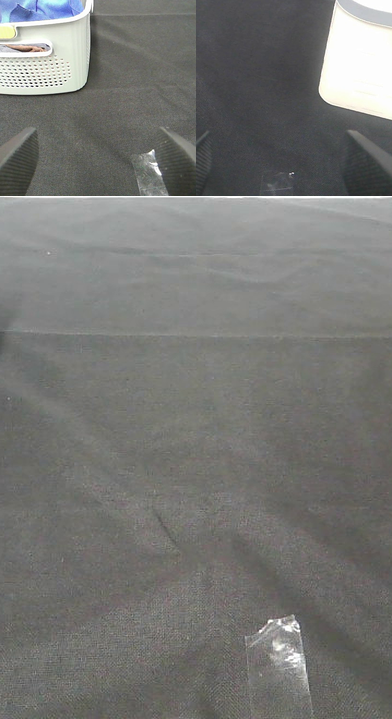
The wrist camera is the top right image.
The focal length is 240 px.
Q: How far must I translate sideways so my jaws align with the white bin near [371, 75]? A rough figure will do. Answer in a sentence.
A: The horizontal offset in the image from the tool tip to the white bin near [371, 75] is 14 cm to the right.
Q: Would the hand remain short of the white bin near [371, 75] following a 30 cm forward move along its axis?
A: no
